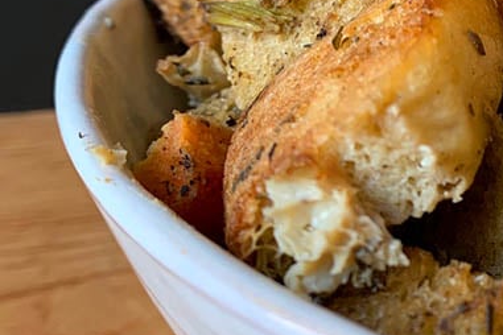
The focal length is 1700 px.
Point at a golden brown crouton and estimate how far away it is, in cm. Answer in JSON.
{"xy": [367, 131], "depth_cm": 18.4}
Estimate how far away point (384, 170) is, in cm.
18.7
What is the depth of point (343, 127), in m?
0.185
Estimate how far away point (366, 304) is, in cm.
18.8
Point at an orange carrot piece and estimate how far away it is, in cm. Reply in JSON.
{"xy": [189, 170], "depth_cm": 21.5}
